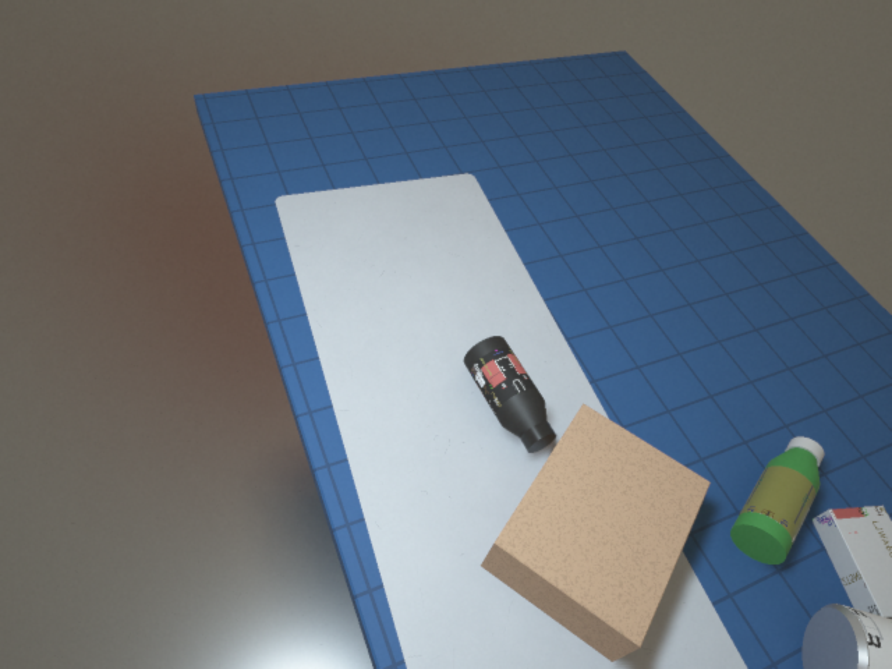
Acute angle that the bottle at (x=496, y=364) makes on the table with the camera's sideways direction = 63°
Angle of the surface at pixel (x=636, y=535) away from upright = 90°
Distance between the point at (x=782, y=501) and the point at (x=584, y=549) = 194 mm
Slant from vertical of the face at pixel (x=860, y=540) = 90°
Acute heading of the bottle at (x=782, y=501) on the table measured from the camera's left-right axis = 50°
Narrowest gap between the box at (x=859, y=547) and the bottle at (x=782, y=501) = 14 mm
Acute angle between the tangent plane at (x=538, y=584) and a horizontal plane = 89°
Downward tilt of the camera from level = 52°
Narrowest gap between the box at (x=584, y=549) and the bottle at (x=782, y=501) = 39 mm
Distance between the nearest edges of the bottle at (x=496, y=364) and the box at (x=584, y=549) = 4 mm
